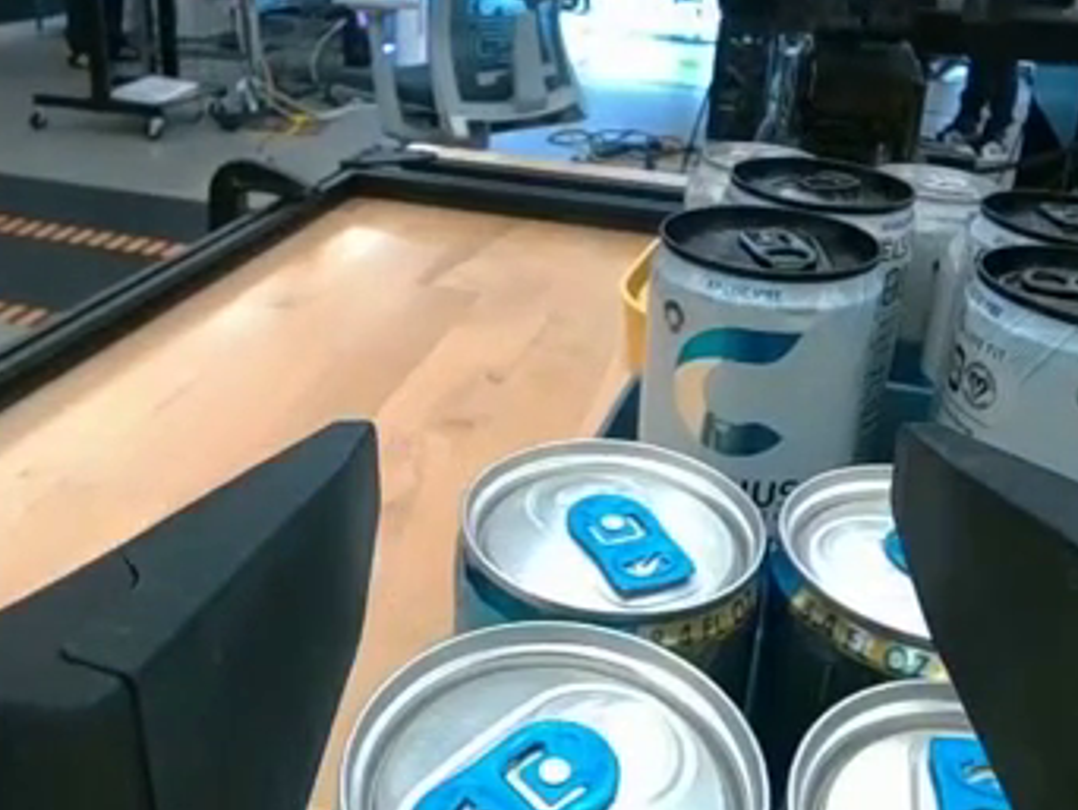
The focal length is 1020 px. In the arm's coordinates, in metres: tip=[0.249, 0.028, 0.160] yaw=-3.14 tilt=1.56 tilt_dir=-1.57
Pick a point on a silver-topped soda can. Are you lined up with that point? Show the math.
Silver-topped soda can: at (609, 531)
Spot straight below the gripper: (636, 749)
Error right in the image ≈ -0.002 m
Error up in the image ≈ 0.048 m
Image right, in the arm's axes = (cos(yaw), sin(yaw)) = (cos(-3.14), sin(-3.14)) = (-1.000, -0.002)
Image up, in the arm's axes = (-sin(yaw), cos(yaw)) = (0.002, -1.000)
Move = error right × image right + error up × image up = -0.002 × (-1.000, -0.002) + 0.048 × (0.002, -1.000) = (0.002, -0.048) m
Target = tip + move = (0.249, 0.028) + (0.002, -0.048) = (0.251, -0.020) m
Distance to move = √(0.002² + (-0.048)²) = 0.048 m
Lined up (within 0.02 m)? 0.048 ≥ 0.02, so no
